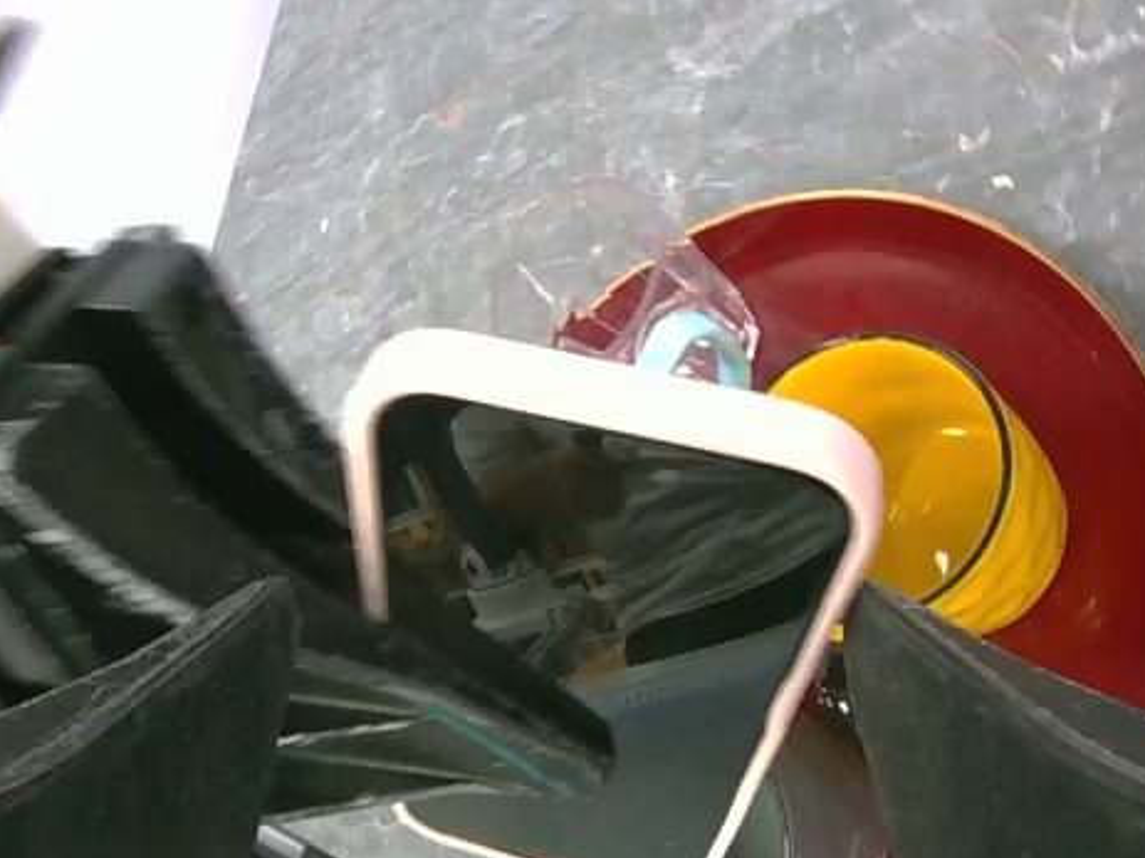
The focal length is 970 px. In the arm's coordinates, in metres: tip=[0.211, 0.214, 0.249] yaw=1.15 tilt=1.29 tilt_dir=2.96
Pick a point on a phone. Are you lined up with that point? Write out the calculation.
Phone: at (612, 594)
Going straight down, the gripper lands at: (620, 618)
Gap right in the image ≈ -0.001 m
Gap up in the image ≈ 0.004 m
Image right, in the arm's axes = (cos(yaw), sin(yaw)) = (cos(1.15), sin(1.15)) = (0.408, 0.913)
Image up, in the arm's axes = (-sin(yaw), cos(yaw)) = (-0.913, 0.408)
Move = gap right * image right + gap up * image up = -0.001 * (0.408, 0.913) + 0.004 * (-0.913, 0.408) = (-0.004, 0.001) m
Target = tip + move = (0.211, 0.214) + (-0.004, 0.001) = (0.207, 0.215) m
Length of the move = sqrt((-0.004)^2 + 0.001^2) = 0.004 m
Lined up (within 0.02 m)? 0.004 < 0.02, so yes
